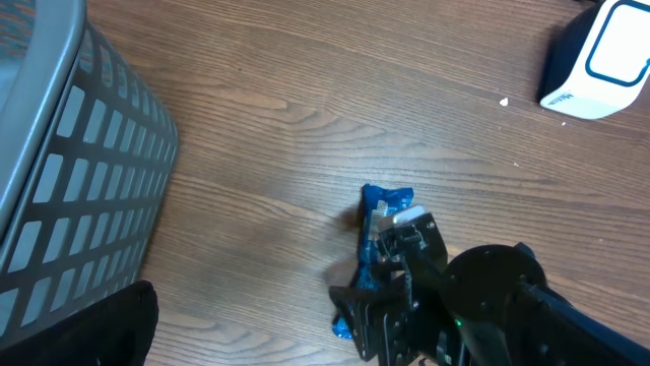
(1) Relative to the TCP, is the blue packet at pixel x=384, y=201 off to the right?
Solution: Yes
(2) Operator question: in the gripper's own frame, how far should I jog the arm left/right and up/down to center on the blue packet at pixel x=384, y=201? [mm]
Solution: 69 mm to the right, then 120 mm down
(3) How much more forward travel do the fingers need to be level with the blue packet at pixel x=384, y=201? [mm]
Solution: Approximately 275 mm
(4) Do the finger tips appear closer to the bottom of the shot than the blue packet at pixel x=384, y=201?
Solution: Yes
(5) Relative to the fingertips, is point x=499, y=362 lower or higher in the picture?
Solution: Lower
